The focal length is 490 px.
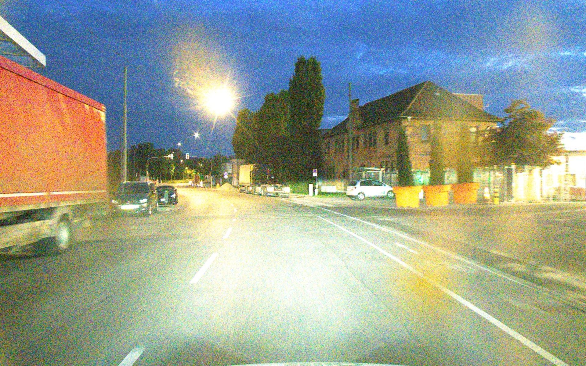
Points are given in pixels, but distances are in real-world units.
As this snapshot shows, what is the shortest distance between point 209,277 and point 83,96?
6.88m

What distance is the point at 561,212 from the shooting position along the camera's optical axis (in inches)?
869

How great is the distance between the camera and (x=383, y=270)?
28.5ft

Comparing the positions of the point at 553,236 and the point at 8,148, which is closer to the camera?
the point at 8,148

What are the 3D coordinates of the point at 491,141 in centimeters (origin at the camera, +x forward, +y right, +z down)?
(4209, 1653, -315)

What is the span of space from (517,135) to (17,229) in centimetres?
3917

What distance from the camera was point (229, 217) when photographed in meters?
21.9

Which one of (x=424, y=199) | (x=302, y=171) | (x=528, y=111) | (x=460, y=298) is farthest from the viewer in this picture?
(x=302, y=171)

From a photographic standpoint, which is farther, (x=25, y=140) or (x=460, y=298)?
(x=25, y=140)

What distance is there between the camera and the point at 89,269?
8.95 metres

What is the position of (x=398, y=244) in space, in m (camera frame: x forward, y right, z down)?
(12.43, 2.55, 1.56)

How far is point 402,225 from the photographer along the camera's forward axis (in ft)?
57.3

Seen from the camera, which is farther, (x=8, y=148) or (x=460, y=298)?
(x=8, y=148)

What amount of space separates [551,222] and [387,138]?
28.5 meters

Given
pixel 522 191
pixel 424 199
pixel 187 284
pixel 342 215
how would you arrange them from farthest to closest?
1. pixel 424 199
2. pixel 522 191
3. pixel 342 215
4. pixel 187 284

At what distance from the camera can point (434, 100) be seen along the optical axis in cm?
4683

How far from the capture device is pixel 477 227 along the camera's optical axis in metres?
16.3

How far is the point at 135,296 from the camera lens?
663cm

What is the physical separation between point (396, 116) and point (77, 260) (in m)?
37.5

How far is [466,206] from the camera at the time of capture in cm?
2865

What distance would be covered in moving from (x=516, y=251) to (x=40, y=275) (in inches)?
379

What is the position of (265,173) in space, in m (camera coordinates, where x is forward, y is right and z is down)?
(60.11, -3.96, -0.77)

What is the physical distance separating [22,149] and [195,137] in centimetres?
6226
